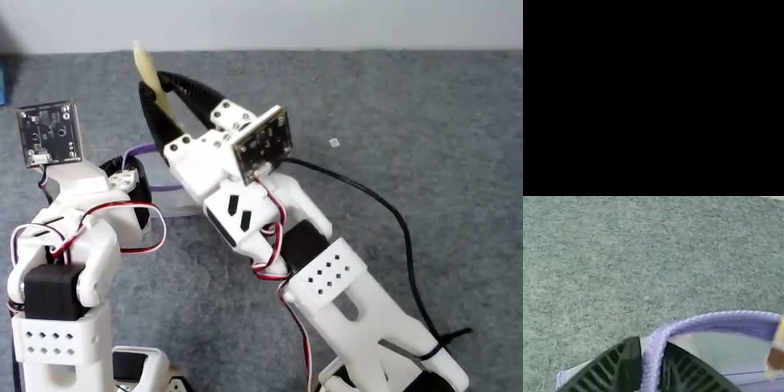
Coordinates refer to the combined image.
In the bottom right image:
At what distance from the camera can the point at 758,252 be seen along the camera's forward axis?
36.6 cm

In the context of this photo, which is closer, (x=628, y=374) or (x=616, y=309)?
(x=628, y=374)

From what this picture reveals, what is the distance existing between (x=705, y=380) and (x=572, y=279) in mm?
242

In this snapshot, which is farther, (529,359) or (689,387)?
(529,359)

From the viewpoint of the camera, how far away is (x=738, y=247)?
0.366 meters

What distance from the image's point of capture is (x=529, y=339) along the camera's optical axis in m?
0.301

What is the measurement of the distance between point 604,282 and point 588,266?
23 mm

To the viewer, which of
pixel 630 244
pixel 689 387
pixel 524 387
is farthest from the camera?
pixel 630 244

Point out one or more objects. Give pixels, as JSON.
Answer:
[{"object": "pouch", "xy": [756, 326]}]

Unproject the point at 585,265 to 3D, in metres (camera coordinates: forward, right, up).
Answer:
(0.336, -0.065, 0.027)

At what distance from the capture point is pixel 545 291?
1.049 feet

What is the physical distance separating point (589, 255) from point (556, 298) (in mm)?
53

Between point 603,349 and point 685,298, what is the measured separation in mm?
91

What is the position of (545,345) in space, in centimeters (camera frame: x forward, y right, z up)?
(30.0, -9.1, -4.3)

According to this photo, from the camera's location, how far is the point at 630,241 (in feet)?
1.156

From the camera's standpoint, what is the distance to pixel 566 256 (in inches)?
13.26

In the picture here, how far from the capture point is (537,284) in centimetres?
32.2

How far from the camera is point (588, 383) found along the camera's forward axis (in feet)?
0.354
